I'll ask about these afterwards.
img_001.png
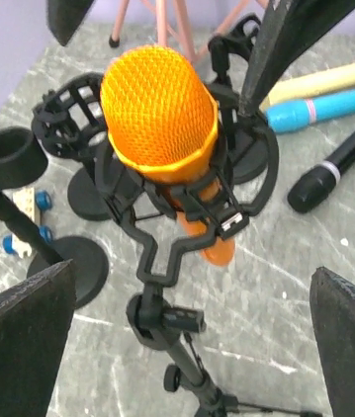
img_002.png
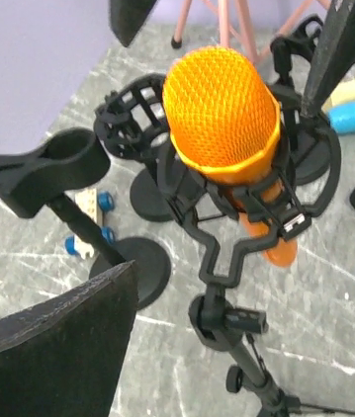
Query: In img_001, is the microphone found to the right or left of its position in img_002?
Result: left
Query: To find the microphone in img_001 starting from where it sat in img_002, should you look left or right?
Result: left
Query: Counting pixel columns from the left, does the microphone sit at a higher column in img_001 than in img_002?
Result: no
